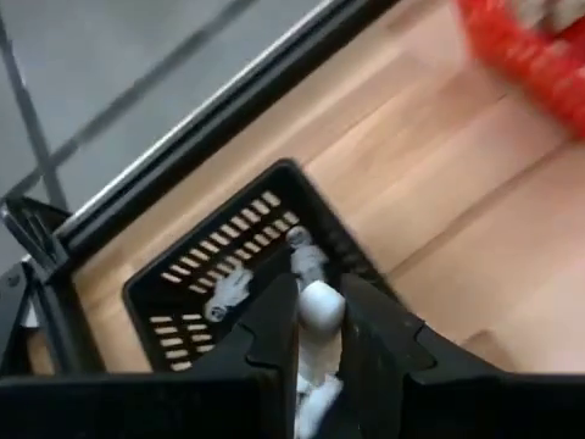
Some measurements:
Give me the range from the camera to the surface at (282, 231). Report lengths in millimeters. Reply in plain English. That's 228 mm.
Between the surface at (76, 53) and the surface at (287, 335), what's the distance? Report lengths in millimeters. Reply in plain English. Looks like 2025 mm.
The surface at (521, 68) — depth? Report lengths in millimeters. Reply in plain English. It's 196 mm away.
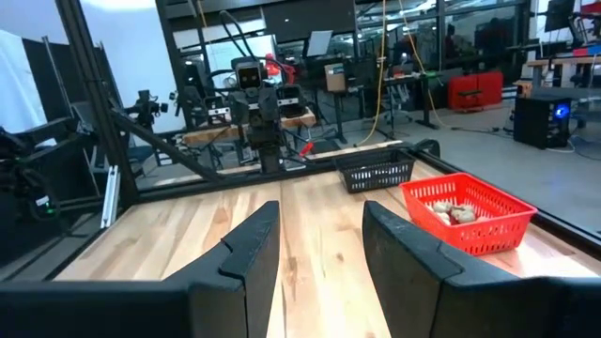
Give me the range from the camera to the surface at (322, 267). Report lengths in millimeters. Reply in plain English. That's 411 mm.
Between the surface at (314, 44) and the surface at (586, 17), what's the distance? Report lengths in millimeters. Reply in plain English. Looks like 2874 mm.
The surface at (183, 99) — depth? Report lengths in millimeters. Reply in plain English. It's 2276 mm away.
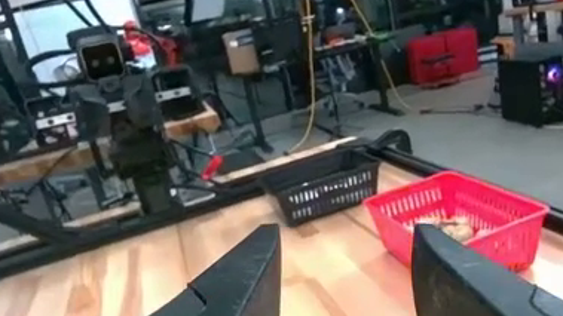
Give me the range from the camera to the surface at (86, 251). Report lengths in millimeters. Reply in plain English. That's 726 mm.
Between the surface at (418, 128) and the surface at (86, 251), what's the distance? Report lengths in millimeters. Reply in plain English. Looks like 3609 mm.
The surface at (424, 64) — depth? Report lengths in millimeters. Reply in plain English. It's 5101 mm away.
